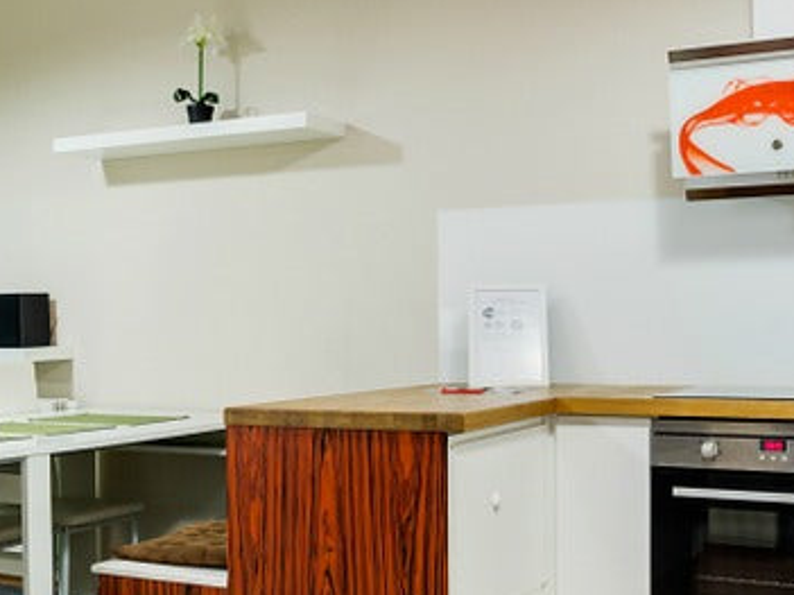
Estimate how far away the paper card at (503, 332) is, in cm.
350.6
